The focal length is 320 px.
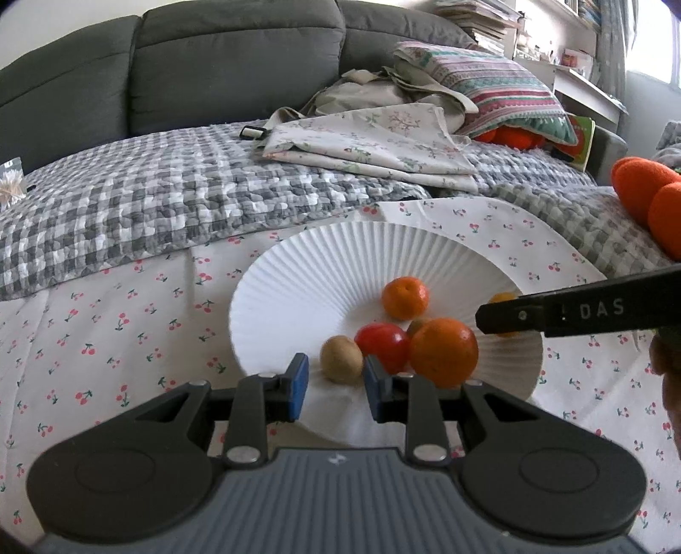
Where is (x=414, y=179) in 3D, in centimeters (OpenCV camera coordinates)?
(10.4, -14.3, 40.0)

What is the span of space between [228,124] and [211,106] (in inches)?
2.68

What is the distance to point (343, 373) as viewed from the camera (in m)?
0.162

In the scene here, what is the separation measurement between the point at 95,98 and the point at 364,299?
0.866m

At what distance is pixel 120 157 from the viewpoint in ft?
1.497

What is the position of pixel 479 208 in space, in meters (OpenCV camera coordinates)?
(0.186, -0.102, 0.377)

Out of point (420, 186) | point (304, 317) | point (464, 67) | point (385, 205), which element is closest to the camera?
point (304, 317)

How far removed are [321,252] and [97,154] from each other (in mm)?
630

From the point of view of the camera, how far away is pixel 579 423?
164 mm

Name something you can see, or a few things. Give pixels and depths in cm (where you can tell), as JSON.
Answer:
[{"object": "folded floral sheet", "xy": [362, 141]}, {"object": "striped patterned pillow", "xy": [481, 81], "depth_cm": 50.3}, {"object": "large round orange", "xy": [445, 352], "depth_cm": 17.1}, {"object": "grey-and-white checked quilt", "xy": [170, 192], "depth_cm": 31.6}, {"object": "shiny red tomato", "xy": [383, 345], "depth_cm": 18.7}, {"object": "white ribbed plate", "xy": [298, 273], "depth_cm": 24.6}]

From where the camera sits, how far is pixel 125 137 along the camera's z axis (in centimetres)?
62.3

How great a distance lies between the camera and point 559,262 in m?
0.292

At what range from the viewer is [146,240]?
0.291 metres

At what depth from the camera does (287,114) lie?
606mm

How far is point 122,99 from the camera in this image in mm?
579

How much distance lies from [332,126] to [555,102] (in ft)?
1.708

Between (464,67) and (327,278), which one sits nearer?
(327,278)
